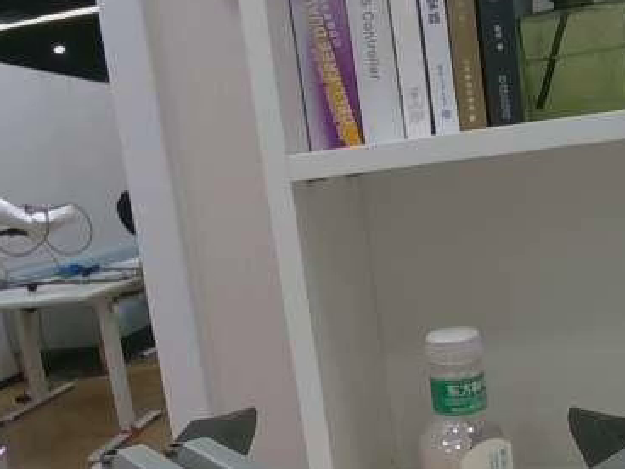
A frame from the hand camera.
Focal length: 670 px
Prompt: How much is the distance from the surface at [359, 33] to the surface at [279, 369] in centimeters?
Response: 40

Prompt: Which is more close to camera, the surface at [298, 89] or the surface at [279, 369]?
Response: surface at [298, 89]

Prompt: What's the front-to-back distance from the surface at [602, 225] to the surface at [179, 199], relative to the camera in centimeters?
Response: 12

